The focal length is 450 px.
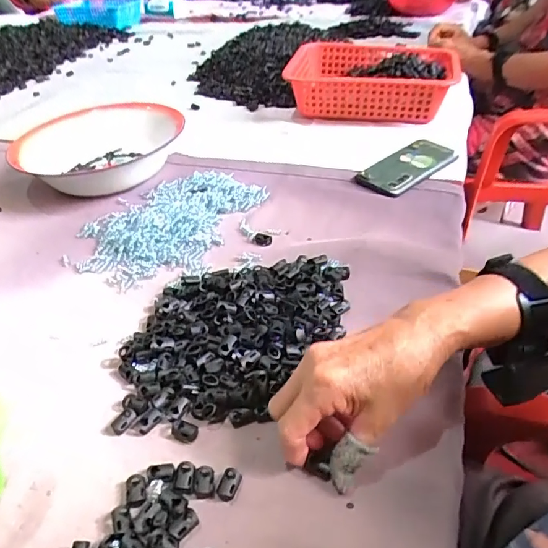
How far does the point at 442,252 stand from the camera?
52.9 cm

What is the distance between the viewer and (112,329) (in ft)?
1.49

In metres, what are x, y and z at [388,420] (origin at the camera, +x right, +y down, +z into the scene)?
(0.076, 0.098, 0.299)

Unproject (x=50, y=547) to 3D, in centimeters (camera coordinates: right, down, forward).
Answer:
(-14.9, 18.2, 30.0)

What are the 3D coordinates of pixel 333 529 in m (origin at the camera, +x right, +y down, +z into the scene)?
(0.040, 0.171, 0.301)

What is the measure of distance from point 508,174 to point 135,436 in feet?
3.56

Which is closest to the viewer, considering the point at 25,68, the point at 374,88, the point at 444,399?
the point at 444,399

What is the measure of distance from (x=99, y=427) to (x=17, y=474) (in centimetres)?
6.4

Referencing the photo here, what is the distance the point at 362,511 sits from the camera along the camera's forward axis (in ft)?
1.01

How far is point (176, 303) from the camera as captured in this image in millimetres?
453

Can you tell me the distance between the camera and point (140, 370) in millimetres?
408

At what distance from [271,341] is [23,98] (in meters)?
1.18

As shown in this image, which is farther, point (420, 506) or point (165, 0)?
point (165, 0)

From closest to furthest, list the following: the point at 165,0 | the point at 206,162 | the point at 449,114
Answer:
the point at 206,162
the point at 449,114
the point at 165,0

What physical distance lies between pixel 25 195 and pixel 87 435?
0.47 m

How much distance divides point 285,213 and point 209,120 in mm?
502

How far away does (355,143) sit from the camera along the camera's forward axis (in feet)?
3.05

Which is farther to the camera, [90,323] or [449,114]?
[449,114]

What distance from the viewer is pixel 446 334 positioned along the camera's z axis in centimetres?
30.3

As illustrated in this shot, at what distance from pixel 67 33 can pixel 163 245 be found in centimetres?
155.0

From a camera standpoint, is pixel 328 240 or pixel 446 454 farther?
pixel 328 240

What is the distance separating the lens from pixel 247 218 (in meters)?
0.60

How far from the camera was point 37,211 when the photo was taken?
670mm
